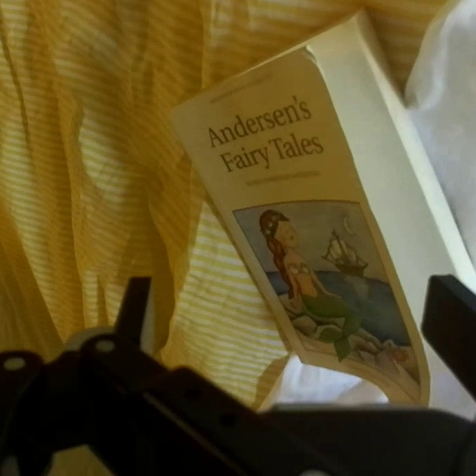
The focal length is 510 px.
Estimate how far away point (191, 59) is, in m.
0.326
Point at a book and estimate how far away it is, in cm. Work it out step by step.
Location: (299, 135)
Opposite edges: (265, 60), (430, 388)
Size in pixels = √((430 - 265)² + (388 - 60)²) = 367 px
Actual size ≈ 17.8 cm
Distance = focal length · actual size / size in pixels = 510 · 17.8 / 367 = 24.7 cm
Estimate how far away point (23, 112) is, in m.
0.526
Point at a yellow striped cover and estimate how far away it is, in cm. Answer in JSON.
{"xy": [16, 77], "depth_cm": 51.4}
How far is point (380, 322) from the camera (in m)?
0.265
